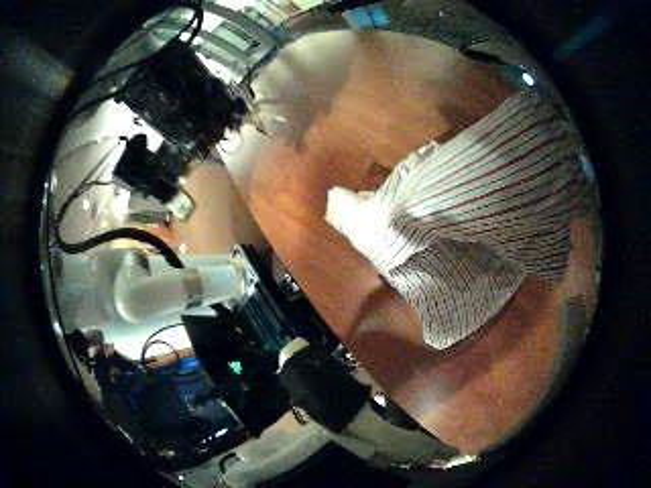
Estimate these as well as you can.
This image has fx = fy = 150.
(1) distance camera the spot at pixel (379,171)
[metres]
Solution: 0.182 m
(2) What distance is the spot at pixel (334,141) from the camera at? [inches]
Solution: 8.5 in
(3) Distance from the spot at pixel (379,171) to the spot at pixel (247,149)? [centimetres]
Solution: 34.0 cm
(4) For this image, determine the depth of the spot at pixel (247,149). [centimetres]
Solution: 33.7 cm
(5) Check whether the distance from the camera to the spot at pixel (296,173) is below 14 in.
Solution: Yep
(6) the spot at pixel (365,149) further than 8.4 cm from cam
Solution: Yep
